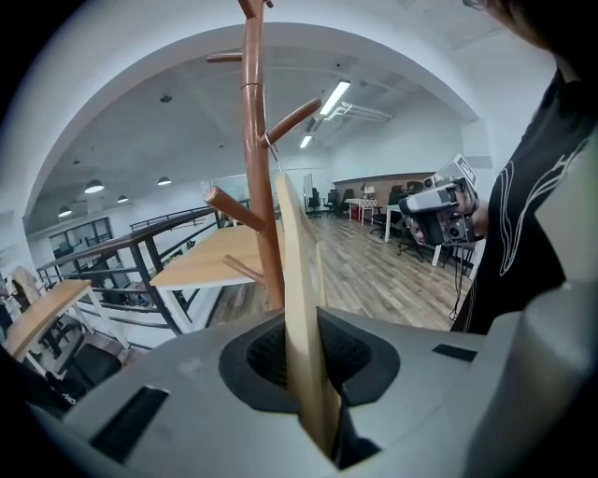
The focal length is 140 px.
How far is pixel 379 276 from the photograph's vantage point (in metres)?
1.622

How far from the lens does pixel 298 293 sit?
0.094 meters

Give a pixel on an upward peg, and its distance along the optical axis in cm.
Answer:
[292, 120], 14.0 cm

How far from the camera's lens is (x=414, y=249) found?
213.3 centimetres

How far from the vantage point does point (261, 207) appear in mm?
177

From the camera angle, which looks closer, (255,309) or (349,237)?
(255,309)

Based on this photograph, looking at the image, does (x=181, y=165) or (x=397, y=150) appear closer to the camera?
(x=397, y=150)

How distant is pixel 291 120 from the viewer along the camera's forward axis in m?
0.139

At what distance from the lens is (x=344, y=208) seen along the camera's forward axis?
5.060 m

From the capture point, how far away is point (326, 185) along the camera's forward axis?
18.822 feet

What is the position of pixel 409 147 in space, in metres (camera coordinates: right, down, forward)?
(2.154, -1.818, 2.088)

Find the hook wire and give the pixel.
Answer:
[273, 148]

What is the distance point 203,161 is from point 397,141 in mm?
5985

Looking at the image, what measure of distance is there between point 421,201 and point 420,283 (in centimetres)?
183.4

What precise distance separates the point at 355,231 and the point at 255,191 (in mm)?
3514

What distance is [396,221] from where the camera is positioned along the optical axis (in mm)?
2440

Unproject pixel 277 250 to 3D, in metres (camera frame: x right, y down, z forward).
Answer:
(-0.035, 0.018, 0.205)

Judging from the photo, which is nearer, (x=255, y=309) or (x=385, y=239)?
(x=255, y=309)

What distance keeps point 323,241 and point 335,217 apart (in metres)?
2.505
